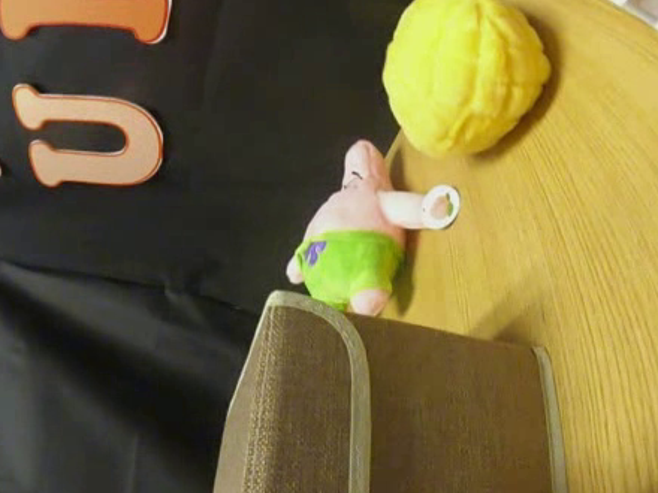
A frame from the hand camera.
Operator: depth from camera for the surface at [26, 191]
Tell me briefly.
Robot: In this image, the depth of the surface at [26, 191] is roughly 973 mm.
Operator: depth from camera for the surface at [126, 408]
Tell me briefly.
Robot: In this image, the depth of the surface at [126, 408] is roughly 922 mm.
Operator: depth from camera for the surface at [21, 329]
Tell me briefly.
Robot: In this image, the depth of the surface at [21, 329] is roughly 1002 mm.
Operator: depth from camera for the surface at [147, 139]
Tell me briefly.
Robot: In this image, the depth of the surface at [147, 139] is roughly 854 mm.
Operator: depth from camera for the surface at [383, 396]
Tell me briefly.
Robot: In this image, the depth of the surface at [383, 396] is roughly 215 mm.
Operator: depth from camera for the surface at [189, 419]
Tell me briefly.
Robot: In this image, the depth of the surface at [189, 419] is roughly 940 mm.
